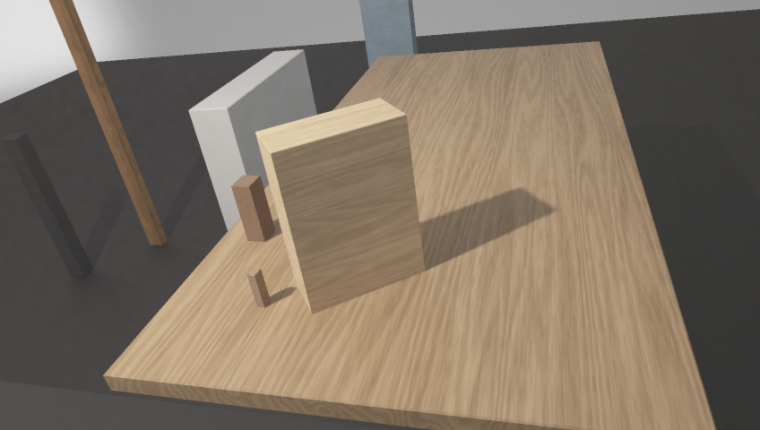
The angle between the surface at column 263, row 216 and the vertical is 0 degrees.
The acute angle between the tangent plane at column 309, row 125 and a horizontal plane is 0 degrees.
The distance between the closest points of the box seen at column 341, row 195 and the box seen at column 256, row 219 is 13.8 centimetres.
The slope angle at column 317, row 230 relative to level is 90 degrees.
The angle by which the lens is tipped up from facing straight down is 60 degrees.
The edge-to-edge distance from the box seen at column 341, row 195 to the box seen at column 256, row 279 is 4.2 centimetres.
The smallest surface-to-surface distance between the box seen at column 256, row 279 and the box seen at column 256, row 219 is 15.4 centimetres.
